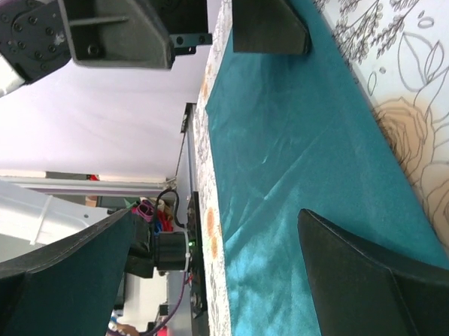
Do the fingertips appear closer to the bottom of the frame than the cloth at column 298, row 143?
Yes.
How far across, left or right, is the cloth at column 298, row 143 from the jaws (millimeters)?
Estimate: 52 mm to the right.
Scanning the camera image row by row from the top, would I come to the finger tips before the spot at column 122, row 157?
No.
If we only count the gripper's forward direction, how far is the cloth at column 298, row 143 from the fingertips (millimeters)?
55 mm ahead.
